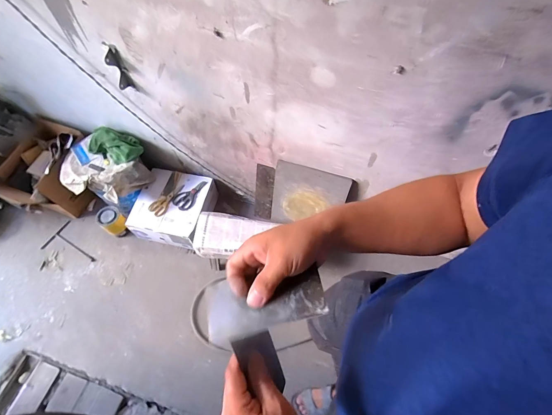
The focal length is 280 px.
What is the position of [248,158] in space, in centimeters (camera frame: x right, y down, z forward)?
(-11.7, -21.3, 122.7)

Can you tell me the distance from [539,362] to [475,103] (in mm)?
745

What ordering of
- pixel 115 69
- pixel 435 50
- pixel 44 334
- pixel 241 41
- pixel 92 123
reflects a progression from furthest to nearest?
pixel 92 123 → pixel 44 334 → pixel 115 69 → pixel 241 41 → pixel 435 50

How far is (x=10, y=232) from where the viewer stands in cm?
147.4

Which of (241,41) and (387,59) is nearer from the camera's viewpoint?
(387,59)

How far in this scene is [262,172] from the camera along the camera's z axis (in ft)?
4.131

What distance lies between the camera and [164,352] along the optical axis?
3.989 feet

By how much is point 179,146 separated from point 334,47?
2.738 ft

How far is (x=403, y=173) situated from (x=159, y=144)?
1076mm

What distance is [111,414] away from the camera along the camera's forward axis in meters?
1.123

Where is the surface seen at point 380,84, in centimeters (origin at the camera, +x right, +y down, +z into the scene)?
(27.7, -32.8, 74.6)

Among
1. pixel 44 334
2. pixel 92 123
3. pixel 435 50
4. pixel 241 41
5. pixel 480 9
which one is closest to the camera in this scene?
pixel 480 9

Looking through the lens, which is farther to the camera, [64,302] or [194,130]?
[64,302]

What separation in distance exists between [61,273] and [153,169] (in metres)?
0.661

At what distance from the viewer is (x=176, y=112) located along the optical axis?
1.108 metres

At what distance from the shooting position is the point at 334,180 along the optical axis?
1.151 m

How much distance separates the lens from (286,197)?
1.285 m

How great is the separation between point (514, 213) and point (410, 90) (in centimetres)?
60.5

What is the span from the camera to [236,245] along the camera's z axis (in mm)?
1174

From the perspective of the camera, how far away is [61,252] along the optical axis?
4.728 ft

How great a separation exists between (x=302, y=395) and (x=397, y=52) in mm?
1172

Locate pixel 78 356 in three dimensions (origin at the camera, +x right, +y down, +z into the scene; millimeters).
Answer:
(-838, 628, 1227)

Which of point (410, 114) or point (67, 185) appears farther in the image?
point (67, 185)
